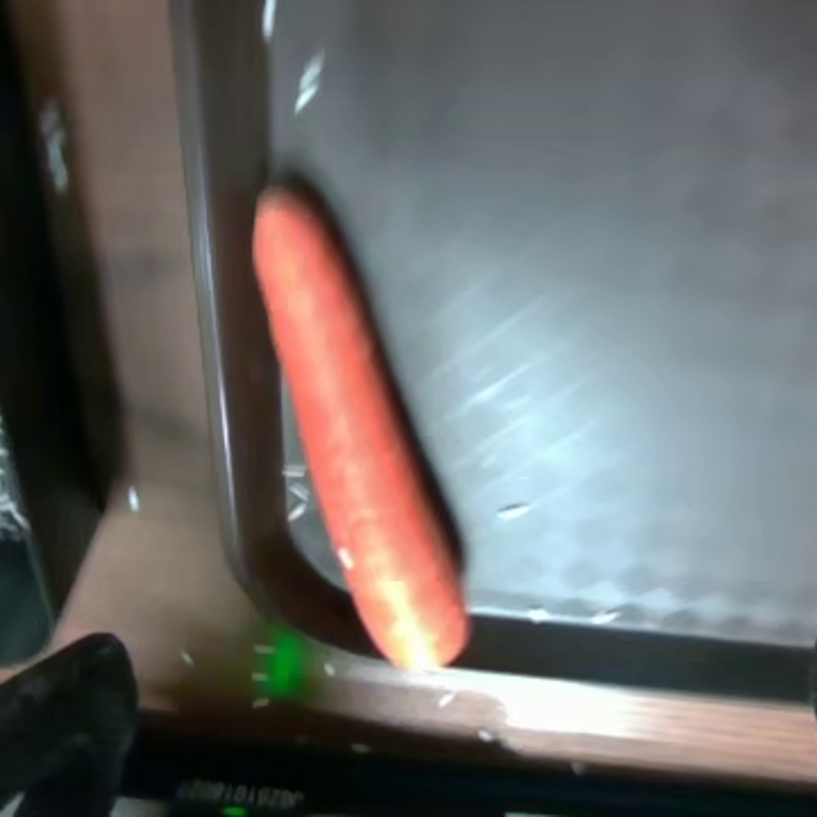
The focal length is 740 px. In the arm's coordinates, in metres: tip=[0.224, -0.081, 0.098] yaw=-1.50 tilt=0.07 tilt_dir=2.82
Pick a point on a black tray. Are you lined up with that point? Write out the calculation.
Black tray: pixel (775, 239)
Spot straight below the gripper: (485, 334)
Gap right in the picture ≈ 0.067 m
Gap up in the picture ≈ 0.026 m
Picture right, in the arm's axes = (cos(yaw), sin(yaw)) = (cos(-1.50), sin(-1.50)) = (0.071, -0.997)
Picture up, in the arm's axes = (-sin(yaw), cos(yaw)) = (0.997, 0.071)
Move = gap right × picture right + gap up × picture up = 0.067 × (0.071, -0.997) + 0.026 × (0.997, 0.071) = (0.031, -0.065) m
Target = tip + move = (0.224, -0.081) + (0.031, -0.065) = (0.255, -0.146) m
Distance to move = √(0.031² + (-0.065)²) = 0.072 m
Lined up (within 0.02 m)? 0.072 ≥ 0.02, so no
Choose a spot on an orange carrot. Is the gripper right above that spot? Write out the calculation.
Orange carrot: pixel (386, 532)
Spot straight below the gripper: (485, 334)
Gap right in the picture ≈ -0.024 m
Gap up in the picture ≈ -0.047 m
Picture right, in the arm's axes = (cos(yaw), sin(yaw)) = (cos(-1.50), sin(-1.50)) = (0.071, -0.997)
Picture up, in the arm's axes = (-sin(yaw), cos(yaw)) = (0.997, 0.071)
Move = gap right × picture right + gap up × picture up = -0.024 × (0.071, -0.997) + (-0.047) × (0.997, 0.071) = (-0.049, 0.021) m
Target = tip + move = (0.224, -0.081) + (-0.049, 0.021) = (0.175, -0.060) m
Distance to move = √((-0.049)² + 0.021²) = 0.053 m
Lined up (within 0.02 m)? 0.053 ≥ 0.02, so no
